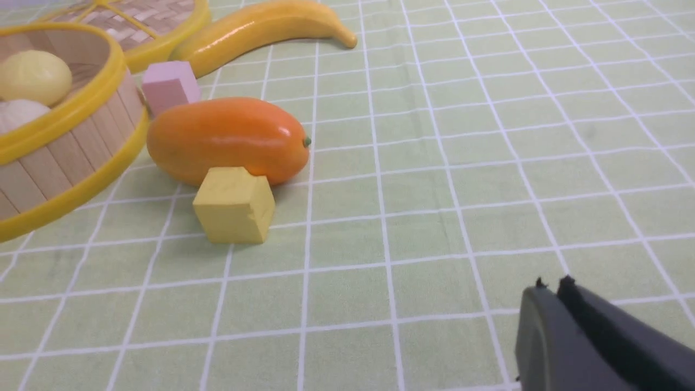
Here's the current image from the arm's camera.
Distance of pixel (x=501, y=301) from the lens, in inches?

10.0

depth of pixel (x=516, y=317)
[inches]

9.7

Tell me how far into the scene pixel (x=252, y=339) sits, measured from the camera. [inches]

10.0

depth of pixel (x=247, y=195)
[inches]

11.3

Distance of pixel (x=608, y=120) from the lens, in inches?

13.9

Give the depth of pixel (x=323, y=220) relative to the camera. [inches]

12.3

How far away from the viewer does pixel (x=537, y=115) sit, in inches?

14.5

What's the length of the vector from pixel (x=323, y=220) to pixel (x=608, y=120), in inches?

8.5

